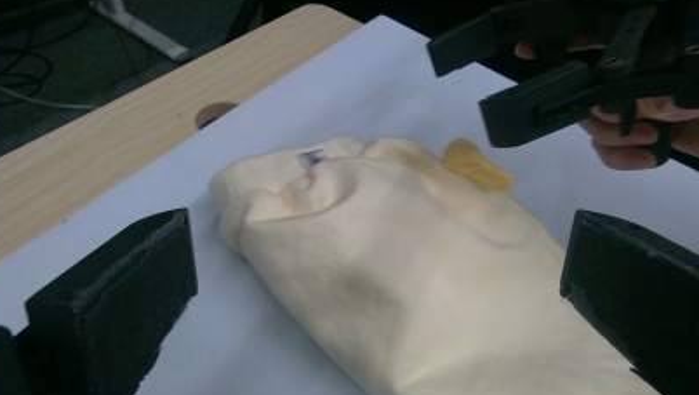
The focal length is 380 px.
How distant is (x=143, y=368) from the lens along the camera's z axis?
6.6 centimetres

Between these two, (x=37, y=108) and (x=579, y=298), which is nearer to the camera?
(x=579, y=298)

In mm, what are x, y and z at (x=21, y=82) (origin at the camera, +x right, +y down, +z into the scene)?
(-1044, -366, 1177)

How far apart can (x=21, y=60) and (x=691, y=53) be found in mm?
1691

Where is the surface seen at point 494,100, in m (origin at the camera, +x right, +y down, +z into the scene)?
(0.057, -0.038, 0.149)

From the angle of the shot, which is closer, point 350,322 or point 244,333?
point 350,322

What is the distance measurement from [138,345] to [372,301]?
0.133 metres

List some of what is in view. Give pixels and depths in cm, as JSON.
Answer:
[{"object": "garment", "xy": [426, 275], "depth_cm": 20.0}]

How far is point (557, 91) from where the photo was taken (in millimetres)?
144

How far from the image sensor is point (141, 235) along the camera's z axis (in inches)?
2.70

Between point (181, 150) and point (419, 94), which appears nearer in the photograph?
point (181, 150)

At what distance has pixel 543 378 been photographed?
19.4 cm

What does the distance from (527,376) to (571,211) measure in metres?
0.175

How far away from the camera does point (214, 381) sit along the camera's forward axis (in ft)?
0.641

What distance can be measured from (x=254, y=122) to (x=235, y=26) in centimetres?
119.3

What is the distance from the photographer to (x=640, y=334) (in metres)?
0.071

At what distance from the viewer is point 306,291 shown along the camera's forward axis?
0.192 metres

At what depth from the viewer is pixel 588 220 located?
0.263 ft
